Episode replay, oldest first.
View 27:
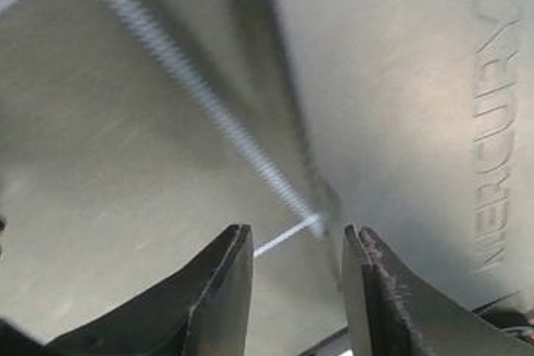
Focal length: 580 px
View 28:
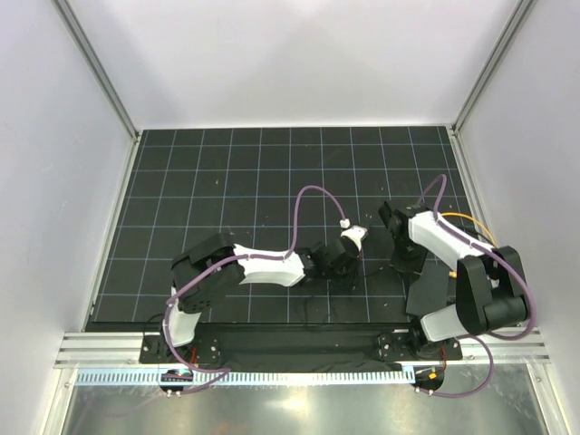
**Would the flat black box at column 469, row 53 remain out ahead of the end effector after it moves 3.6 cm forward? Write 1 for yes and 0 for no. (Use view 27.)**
0

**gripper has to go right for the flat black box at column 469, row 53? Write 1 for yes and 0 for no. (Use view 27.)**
1

